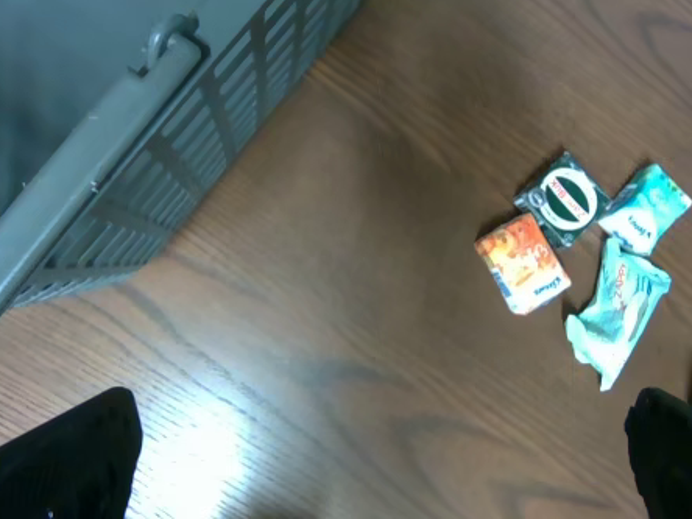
- Tell me the width of the package at (516,251) in the real world. Use mm. Roughly is fine.
- 54 millimetres
- Which is further into the scene, the package at (516,251) or the basket?
- The package
- Distance, the basket at (49,173) to the package at (516,251), in mm? Roughly is fine.
- 356 millimetres
